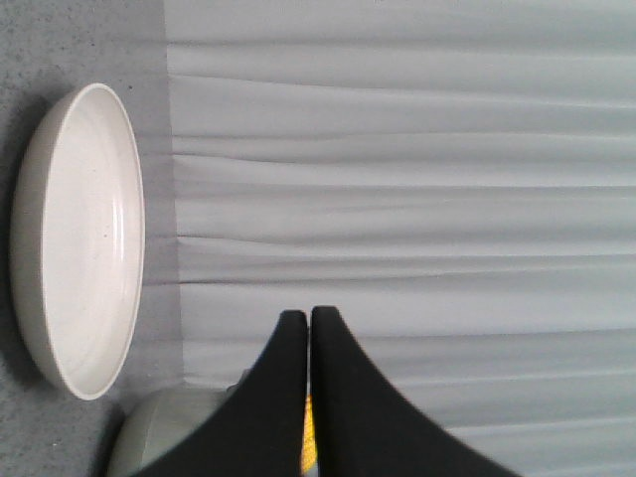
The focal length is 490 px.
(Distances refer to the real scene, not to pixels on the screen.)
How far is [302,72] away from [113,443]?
52.5cm

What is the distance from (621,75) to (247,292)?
67.4cm

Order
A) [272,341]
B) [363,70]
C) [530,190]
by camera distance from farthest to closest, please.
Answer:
[530,190] > [363,70] > [272,341]

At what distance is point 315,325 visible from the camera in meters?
0.104

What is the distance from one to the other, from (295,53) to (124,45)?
275 millimetres

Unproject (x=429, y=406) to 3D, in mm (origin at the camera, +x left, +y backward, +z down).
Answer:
(-222, -886, 337)

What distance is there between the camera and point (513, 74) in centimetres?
74.0

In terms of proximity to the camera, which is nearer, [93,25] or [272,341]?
[272,341]

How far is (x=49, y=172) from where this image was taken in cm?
25.8

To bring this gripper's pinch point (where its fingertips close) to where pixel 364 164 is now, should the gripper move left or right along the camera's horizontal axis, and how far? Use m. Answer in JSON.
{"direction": "right", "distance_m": 0.090}

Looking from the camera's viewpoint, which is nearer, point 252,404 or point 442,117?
point 252,404

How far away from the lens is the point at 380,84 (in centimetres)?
72.5

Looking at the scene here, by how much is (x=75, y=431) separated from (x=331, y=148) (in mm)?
527

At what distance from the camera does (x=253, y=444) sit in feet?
0.212

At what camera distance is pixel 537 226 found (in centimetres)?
82.0

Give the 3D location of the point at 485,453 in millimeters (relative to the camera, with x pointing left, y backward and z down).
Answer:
(-347, -958, 454)

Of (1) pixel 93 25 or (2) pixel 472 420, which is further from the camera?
(2) pixel 472 420

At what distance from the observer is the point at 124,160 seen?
40.5cm

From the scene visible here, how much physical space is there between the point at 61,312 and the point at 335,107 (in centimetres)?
51.5

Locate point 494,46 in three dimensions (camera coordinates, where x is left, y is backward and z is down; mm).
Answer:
(-277, -727, -255)

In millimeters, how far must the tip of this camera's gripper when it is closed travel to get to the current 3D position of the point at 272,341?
24

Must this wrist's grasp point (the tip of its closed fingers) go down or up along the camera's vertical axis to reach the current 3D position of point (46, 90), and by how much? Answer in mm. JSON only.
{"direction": "up", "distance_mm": 113}

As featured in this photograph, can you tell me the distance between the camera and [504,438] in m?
0.862

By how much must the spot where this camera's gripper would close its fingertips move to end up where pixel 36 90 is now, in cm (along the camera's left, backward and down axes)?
(16.5, -18.3, -10.9)

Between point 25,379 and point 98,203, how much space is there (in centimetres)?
14.6

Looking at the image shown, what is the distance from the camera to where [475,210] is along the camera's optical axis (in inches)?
31.91

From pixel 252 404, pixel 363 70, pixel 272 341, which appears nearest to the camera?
pixel 252 404
